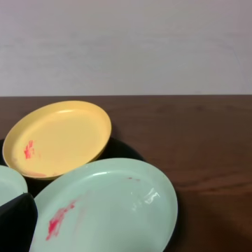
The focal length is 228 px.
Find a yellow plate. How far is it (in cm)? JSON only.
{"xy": [56, 137], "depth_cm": 40.8}
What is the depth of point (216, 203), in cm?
30.3
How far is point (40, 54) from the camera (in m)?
0.572
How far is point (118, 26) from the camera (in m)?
0.527
